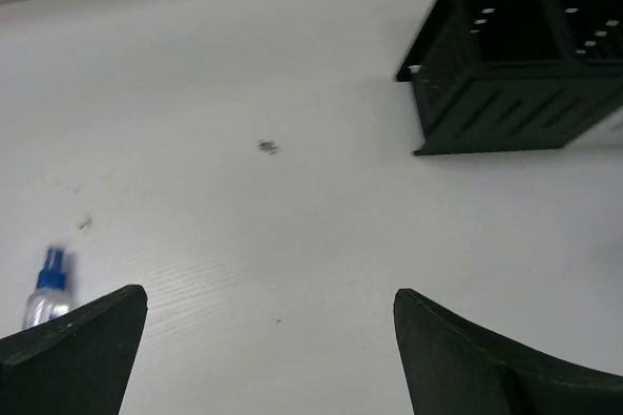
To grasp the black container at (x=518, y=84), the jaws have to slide right.
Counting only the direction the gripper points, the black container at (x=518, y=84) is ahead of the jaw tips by 25 centimeters.
